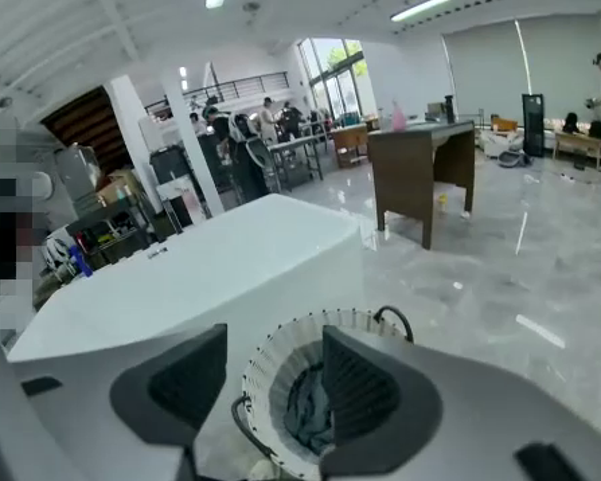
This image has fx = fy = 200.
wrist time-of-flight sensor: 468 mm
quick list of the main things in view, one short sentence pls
There's a white table, a basket with dark cloth in it, a brown desk, some people in the background, large windows and the gripper's jaws.
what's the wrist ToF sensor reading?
The wrist time-of-flight sensor reads 468 mm.
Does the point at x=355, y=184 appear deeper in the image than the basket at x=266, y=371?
Yep.
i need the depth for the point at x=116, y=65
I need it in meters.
1.54 m.
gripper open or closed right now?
Open, jaws apart.
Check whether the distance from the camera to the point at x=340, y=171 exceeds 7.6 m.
Nope.
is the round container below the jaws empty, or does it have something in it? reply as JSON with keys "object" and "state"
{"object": "round container", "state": "has something in it"}
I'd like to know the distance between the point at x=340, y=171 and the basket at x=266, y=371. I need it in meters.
3.88 m.
